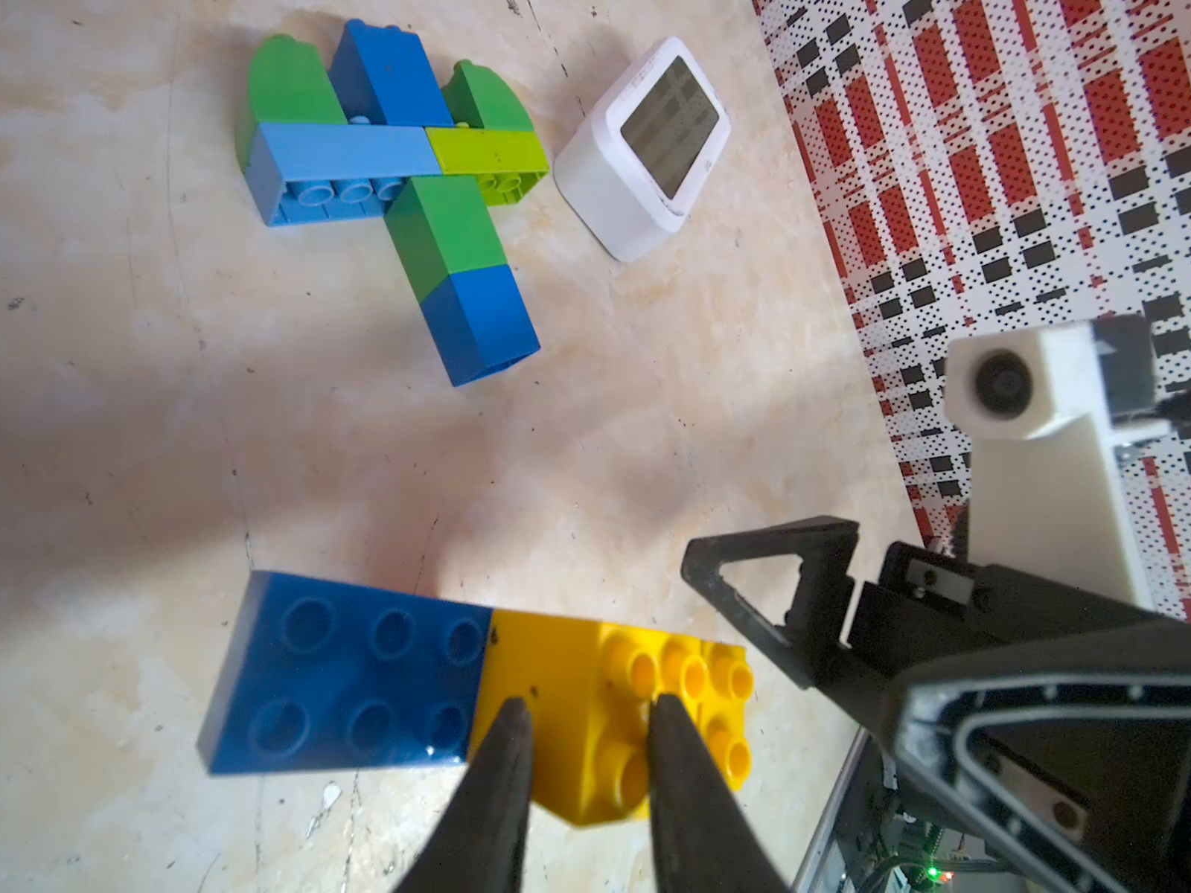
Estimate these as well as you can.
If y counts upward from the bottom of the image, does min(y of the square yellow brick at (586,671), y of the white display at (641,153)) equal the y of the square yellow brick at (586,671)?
Yes.
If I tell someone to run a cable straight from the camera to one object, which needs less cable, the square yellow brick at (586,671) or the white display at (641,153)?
The square yellow brick.
